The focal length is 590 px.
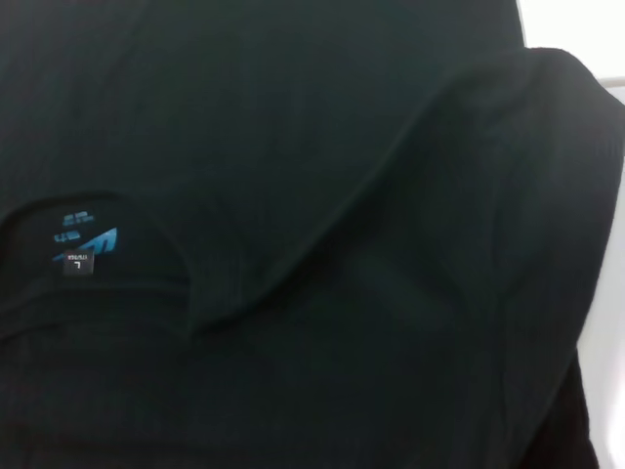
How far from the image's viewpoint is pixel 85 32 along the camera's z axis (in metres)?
0.426

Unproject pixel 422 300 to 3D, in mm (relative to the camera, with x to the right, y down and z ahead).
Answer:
(43, 26, 243)

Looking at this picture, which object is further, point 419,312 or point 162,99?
point 162,99

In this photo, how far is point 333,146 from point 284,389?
127 millimetres

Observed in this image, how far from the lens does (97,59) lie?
0.405 metres

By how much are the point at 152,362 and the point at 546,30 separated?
0.250 metres

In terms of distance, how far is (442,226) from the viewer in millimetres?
259

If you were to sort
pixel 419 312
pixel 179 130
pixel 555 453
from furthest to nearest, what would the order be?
pixel 179 130
pixel 419 312
pixel 555 453

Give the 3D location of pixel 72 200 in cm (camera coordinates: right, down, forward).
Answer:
(-13.9, -2.1, 33.8)

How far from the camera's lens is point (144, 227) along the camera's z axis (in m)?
0.311

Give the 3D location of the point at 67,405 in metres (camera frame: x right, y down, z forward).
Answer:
(-0.111, 0.075, 0.266)

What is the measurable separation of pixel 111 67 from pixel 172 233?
15.7 centimetres

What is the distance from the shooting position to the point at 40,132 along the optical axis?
38.1cm

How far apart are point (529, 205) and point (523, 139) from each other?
36mm

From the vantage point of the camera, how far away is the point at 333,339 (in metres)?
0.246

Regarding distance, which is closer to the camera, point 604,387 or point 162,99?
point 604,387

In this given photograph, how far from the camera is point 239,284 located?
27.2 centimetres

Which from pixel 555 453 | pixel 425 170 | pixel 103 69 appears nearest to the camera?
pixel 555 453

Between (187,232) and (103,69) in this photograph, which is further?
(103,69)

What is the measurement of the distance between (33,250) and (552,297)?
0.265 metres

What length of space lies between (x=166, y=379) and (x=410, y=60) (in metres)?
0.204

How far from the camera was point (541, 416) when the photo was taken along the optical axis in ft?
0.687

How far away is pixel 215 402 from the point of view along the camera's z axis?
0.811 ft
